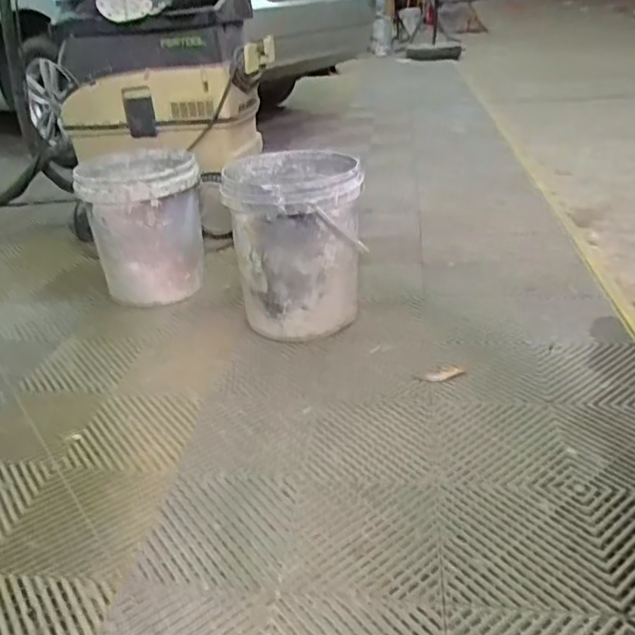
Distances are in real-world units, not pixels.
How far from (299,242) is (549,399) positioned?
53.3 centimetres

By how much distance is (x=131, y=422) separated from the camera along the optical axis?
1.052 m

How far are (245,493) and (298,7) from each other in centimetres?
132.5

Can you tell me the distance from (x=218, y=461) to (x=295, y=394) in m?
0.193

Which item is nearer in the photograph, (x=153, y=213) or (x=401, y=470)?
(x=401, y=470)

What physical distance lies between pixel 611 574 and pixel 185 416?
68.4 centimetres

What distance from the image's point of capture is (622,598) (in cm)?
71.7

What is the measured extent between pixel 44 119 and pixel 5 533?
2.020 m

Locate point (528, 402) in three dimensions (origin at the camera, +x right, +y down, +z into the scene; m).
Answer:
(0.365, 0.147, 1.046)

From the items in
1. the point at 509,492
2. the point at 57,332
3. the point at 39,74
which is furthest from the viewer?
the point at 39,74

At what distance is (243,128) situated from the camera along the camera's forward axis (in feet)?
5.822

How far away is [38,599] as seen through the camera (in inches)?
29.65

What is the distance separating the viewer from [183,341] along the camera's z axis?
4.076ft

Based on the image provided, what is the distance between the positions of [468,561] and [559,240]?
1066 mm

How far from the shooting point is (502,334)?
125.5 centimetres

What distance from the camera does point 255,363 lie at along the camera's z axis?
120.4 cm

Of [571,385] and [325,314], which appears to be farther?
[325,314]

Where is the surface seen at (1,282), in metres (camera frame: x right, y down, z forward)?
(-0.878, -0.098, 1.679)

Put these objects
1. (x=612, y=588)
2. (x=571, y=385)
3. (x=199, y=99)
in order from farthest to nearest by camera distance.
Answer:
(x=199, y=99), (x=571, y=385), (x=612, y=588)

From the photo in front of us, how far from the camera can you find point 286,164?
52.54 inches

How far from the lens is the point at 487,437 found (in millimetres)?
982

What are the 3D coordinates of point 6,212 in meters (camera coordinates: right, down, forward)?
(-1.066, -0.361, 2.073)
